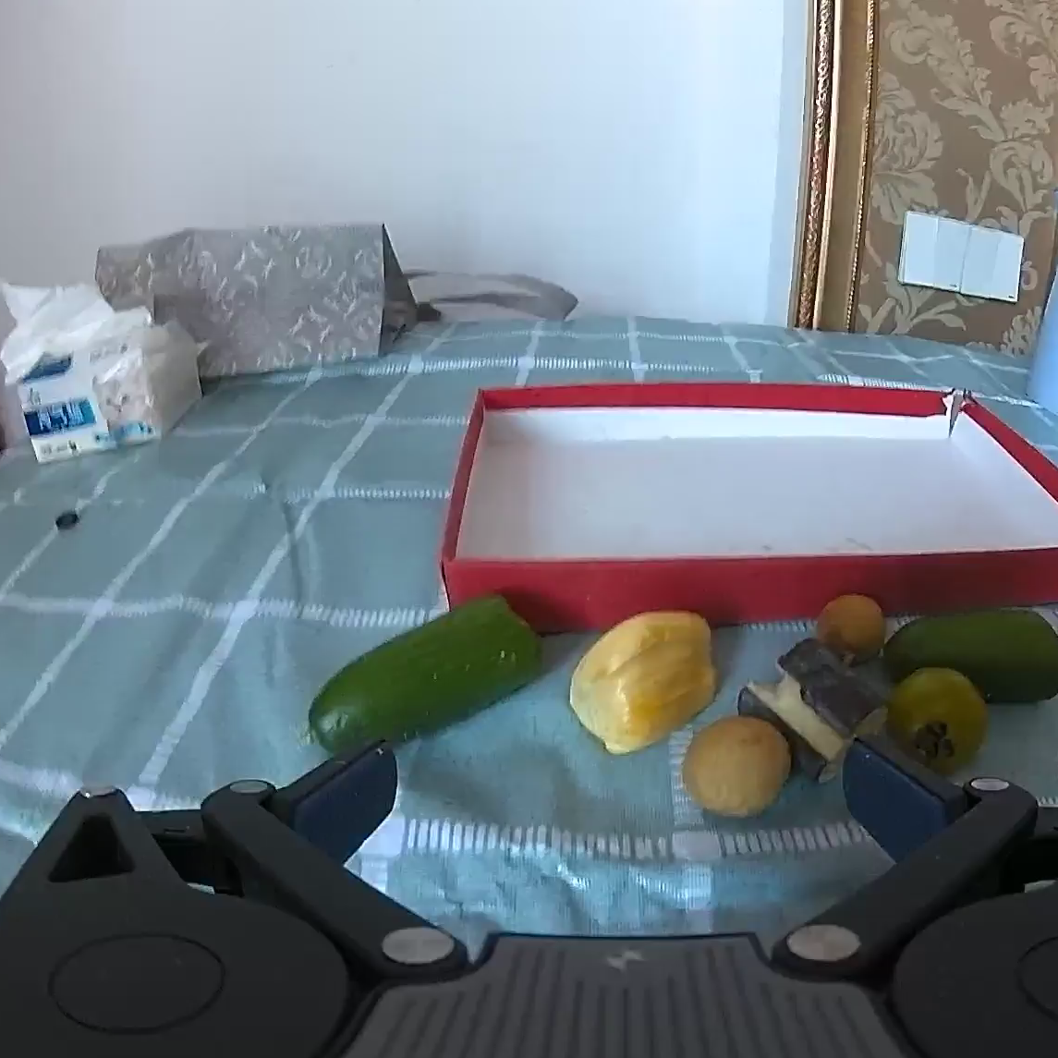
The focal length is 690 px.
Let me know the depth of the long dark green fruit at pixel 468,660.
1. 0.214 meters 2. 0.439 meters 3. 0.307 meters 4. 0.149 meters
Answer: 1
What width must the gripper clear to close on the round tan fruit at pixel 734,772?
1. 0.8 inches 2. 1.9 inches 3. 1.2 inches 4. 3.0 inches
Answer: 3
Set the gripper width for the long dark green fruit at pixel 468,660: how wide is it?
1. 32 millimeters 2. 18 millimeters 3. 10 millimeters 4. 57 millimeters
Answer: 1
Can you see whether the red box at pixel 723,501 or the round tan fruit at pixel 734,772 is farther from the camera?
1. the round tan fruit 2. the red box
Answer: 2
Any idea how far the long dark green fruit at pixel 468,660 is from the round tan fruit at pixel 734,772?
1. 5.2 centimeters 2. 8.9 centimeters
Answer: 2
